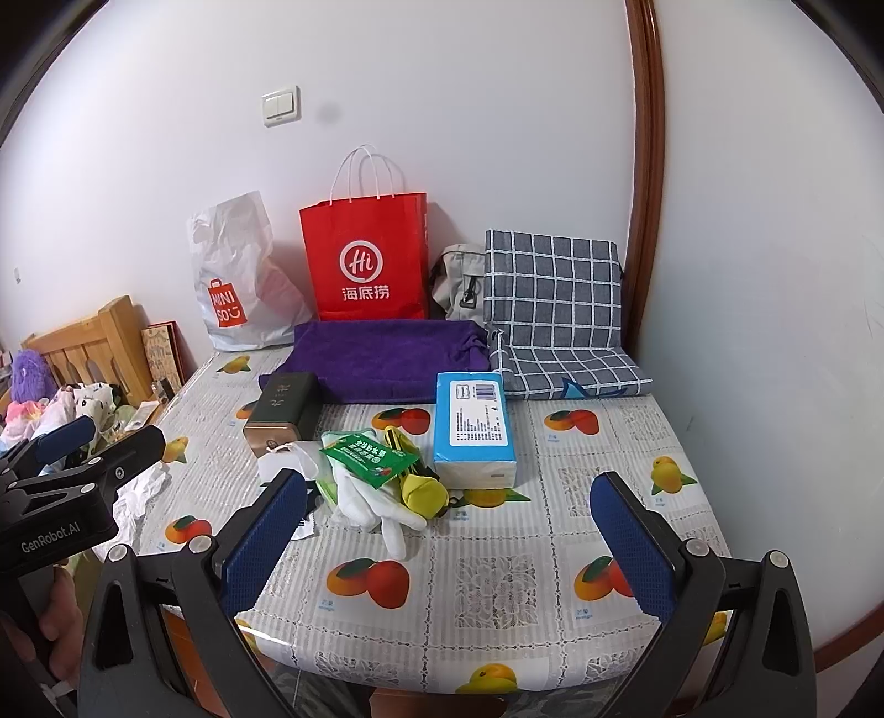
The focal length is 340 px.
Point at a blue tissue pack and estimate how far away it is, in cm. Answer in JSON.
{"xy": [474, 454], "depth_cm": 35.3}
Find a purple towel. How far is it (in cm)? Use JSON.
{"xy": [388, 360], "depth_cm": 59.7}
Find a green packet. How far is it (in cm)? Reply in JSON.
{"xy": [369, 459], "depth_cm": 33.2}
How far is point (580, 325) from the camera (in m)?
0.593
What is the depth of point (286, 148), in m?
0.560
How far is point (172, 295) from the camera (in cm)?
73.1
